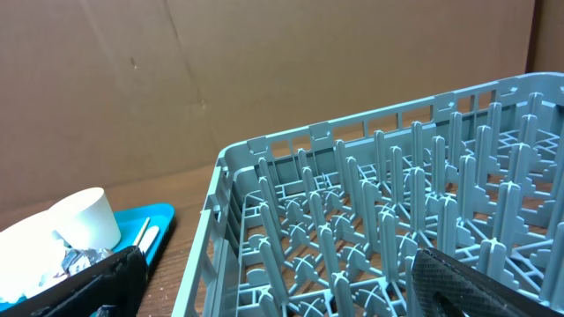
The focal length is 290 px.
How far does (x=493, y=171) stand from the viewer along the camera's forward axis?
36.6cm

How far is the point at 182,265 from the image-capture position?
371 mm

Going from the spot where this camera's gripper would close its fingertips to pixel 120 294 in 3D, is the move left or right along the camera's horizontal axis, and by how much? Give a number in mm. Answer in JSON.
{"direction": "left", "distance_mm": 45}

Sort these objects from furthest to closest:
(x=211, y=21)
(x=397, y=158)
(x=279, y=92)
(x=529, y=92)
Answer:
(x=279, y=92), (x=211, y=21), (x=529, y=92), (x=397, y=158)

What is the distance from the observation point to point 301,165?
436 mm

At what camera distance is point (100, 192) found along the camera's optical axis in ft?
1.38

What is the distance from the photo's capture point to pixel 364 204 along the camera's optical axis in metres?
0.30

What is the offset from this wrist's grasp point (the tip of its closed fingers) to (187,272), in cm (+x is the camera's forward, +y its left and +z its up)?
(11.9, 6.9, -5.2)

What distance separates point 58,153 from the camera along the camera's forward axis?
630mm

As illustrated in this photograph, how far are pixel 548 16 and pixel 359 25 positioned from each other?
1.151ft

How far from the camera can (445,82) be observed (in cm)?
58.5

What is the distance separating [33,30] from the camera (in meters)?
0.52

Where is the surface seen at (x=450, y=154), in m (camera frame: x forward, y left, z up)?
(0.400, -0.241, 0.004)

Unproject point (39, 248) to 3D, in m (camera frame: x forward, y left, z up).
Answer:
(0.418, 0.355, -0.135)

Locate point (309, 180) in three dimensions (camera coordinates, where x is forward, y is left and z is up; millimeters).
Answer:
(403, -43, -32)

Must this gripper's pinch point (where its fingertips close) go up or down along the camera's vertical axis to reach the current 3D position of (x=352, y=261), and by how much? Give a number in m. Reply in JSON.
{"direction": "down", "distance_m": 0.069}

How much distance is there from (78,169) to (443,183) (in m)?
0.73

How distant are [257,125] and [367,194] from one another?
36.5cm

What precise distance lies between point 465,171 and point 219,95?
450 millimetres

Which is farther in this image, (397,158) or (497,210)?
(397,158)

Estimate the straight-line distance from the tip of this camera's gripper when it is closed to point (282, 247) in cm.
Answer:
23.5

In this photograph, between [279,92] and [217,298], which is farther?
[279,92]

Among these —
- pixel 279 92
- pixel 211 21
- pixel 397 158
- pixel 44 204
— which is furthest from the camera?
pixel 44 204

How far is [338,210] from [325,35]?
337mm

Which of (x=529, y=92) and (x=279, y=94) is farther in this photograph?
(x=279, y=94)

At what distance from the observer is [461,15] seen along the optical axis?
1.737ft

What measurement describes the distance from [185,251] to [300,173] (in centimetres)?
20.3
